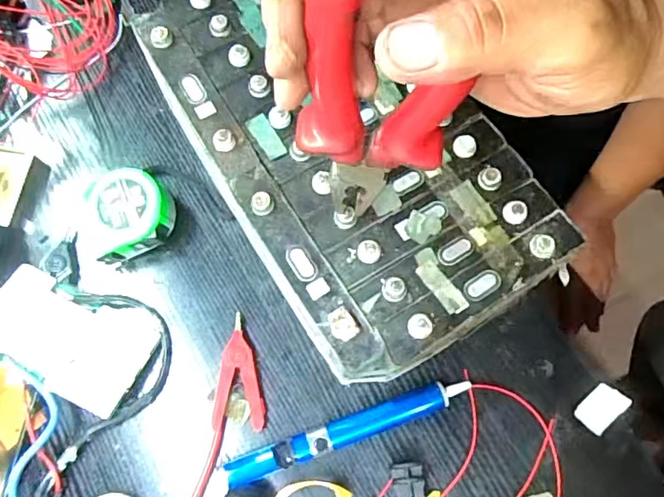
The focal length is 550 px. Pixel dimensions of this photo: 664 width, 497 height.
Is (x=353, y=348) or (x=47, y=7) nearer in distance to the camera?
(x=353, y=348)

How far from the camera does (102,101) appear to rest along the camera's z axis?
493 millimetres

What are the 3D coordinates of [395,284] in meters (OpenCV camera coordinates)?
(0.039, 0.022, 0.337)

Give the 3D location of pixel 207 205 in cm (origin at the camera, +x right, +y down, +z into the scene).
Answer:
(-10.6, -3.7, 46.5)

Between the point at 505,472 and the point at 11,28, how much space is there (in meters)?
0.562

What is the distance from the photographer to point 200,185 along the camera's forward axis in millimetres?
468

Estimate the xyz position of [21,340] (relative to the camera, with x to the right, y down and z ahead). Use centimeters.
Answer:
(-22.7, 6.8, 40.0)

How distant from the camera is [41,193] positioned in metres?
0.464

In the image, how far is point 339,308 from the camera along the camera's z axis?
13.19 inches

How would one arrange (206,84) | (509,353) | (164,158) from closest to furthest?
1. (206,84)
2. (509,353)
3. (164,158)

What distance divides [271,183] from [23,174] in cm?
24.1

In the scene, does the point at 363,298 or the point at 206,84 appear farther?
the point at 206,84

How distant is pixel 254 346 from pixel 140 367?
0.283ft

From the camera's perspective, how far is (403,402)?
0.405 meters

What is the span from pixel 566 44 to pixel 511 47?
18mm

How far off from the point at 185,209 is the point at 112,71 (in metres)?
0.156

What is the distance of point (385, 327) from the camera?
33.4cm

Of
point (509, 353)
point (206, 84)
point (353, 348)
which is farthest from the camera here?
point (509, 353)

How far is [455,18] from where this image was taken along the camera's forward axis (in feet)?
0.566

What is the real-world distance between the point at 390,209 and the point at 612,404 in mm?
231

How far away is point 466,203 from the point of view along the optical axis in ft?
1.181

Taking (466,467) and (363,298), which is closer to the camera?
(363,298)

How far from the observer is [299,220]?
0.354 meters
